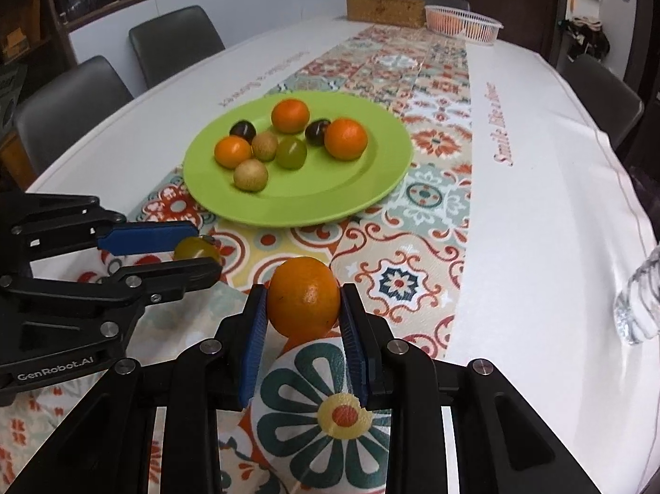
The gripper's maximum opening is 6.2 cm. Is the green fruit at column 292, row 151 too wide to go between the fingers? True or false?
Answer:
False
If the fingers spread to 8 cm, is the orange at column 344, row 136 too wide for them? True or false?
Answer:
False
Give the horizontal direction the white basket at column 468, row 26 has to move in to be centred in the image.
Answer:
Left
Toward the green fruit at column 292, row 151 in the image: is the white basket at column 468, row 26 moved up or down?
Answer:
Down
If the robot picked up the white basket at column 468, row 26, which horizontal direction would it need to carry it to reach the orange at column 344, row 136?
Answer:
Left
